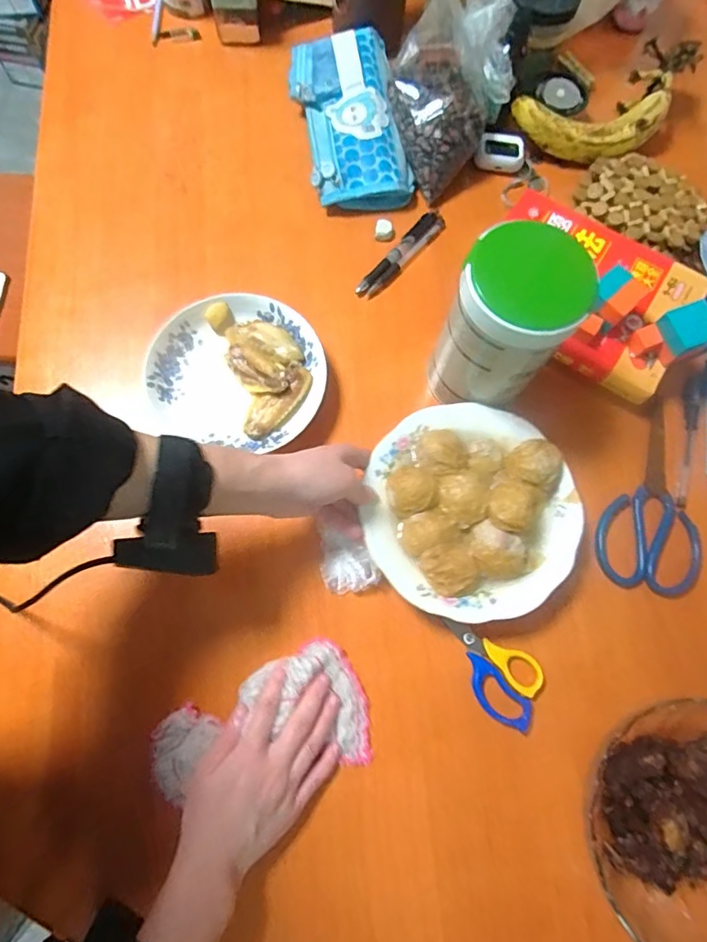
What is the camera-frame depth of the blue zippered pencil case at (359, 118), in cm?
59.5
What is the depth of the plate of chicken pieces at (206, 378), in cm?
51.1
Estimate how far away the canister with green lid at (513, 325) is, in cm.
45.5
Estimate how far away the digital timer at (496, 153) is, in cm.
60.9
